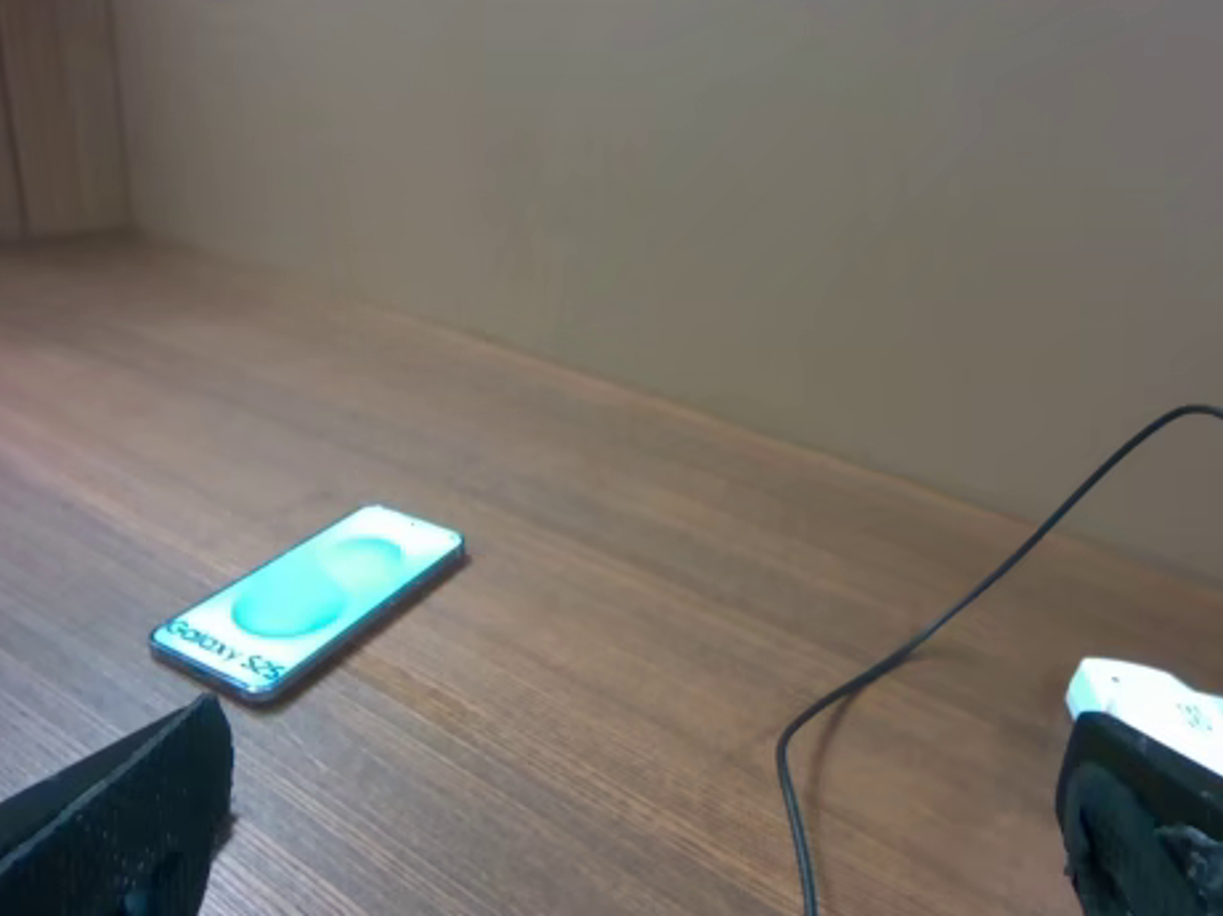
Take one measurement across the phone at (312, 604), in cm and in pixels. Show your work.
Actual span ≈ 13.9 cm
Opposite edges: (197, 673), (442, 528)
Span in the image = √((442 − 197)² + (673 − 528)²) = 285 px
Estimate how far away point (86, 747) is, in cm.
31.4
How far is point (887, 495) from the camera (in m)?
0.591
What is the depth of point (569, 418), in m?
0.641
